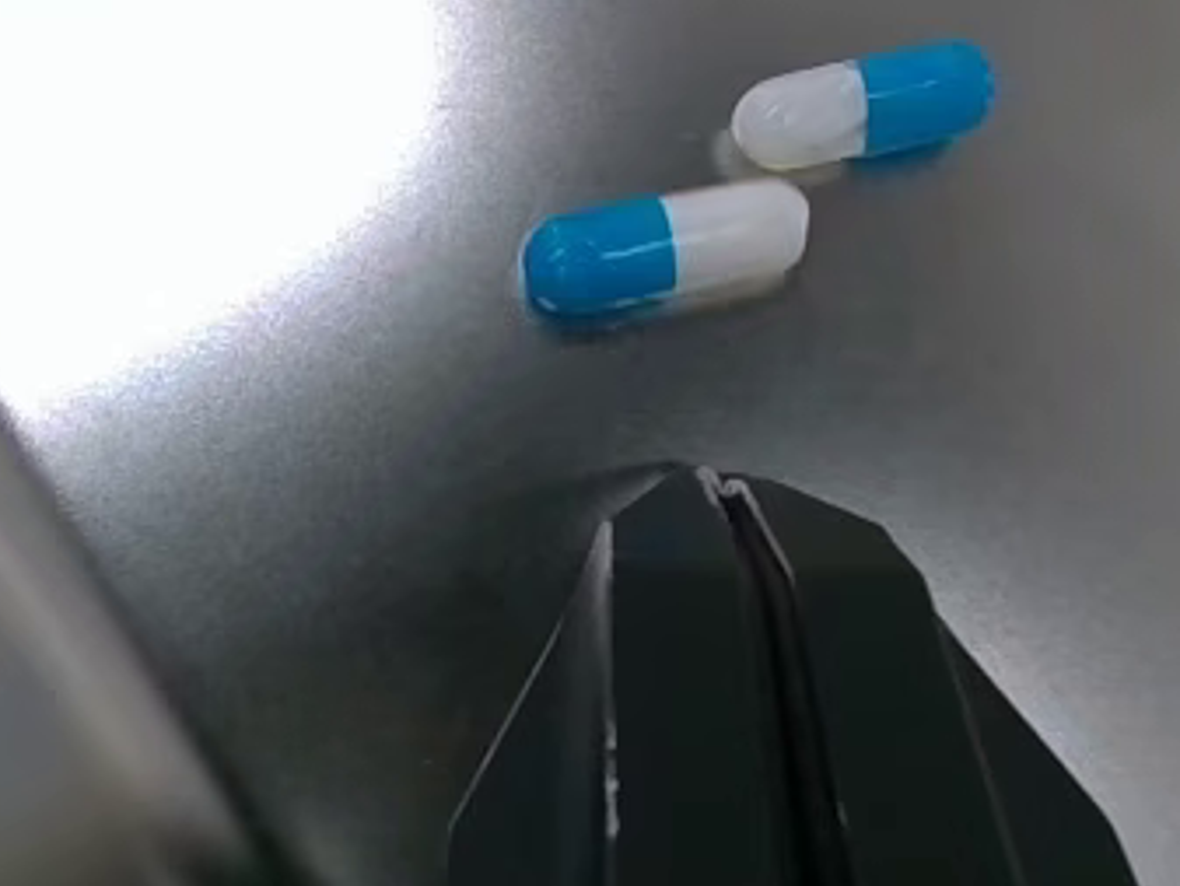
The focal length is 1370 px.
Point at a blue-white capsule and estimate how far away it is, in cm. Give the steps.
Position in the image: (908, 96)
Endpoints: (732, 128), (991, 85)
Apparent size = √((991 - 732)² + (128 - 85)²) = 263 px
True size ≈ 2.1 cm
Distance from the camera = focal length × true size / apparent size = 1370 × 2.1 / 263 = 10.9 cm
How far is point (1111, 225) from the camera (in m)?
0.116
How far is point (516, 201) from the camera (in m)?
0.109
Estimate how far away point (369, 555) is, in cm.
10.0
